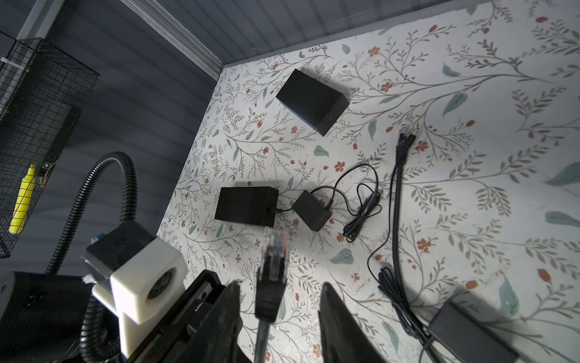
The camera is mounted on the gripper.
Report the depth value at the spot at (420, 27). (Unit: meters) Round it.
I'd say 0.31 m.
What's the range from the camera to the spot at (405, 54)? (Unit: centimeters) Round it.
31 cm or so.
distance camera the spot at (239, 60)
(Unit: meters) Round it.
Roughly 0.67 m.
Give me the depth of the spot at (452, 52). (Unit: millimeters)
269 mm, roughly.
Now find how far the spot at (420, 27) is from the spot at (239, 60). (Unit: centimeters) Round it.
About 53 cm apart.
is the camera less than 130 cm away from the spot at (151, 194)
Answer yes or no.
Yes
